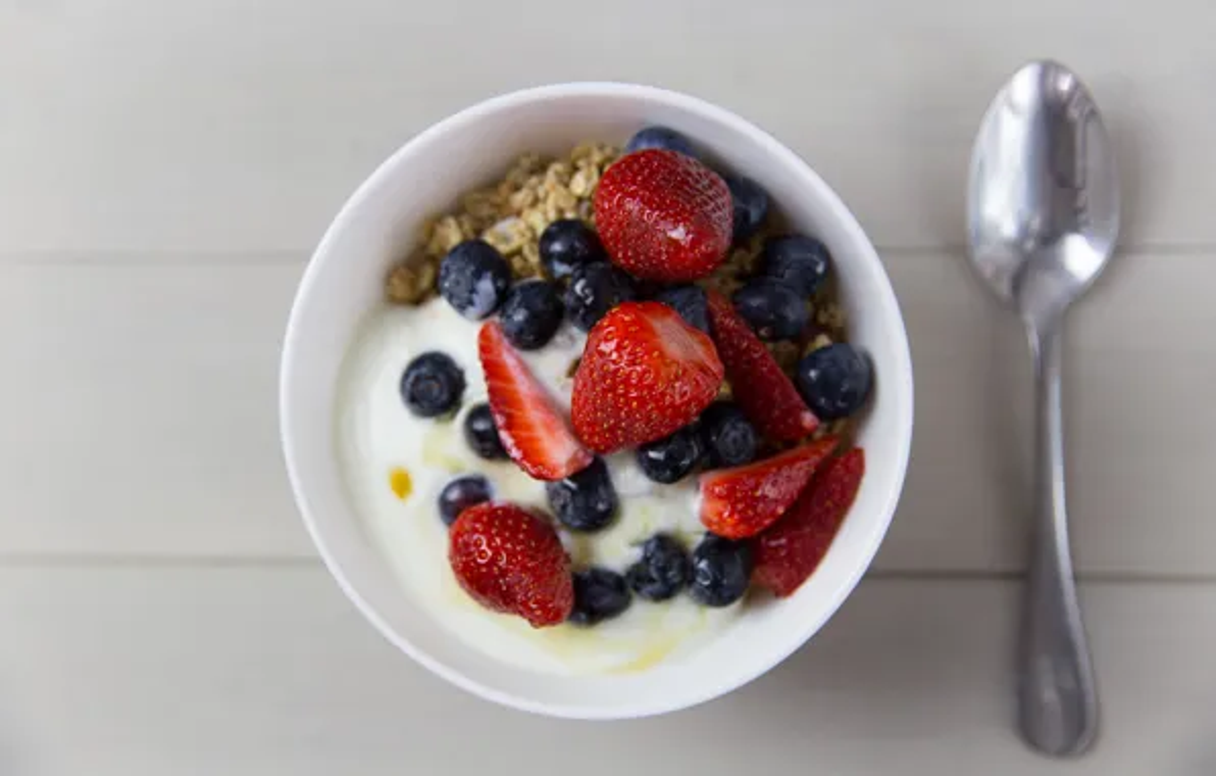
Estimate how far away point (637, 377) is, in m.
0.49
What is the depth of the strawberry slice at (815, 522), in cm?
52.0
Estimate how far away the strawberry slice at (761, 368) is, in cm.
51.1
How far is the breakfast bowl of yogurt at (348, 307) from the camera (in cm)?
51.8
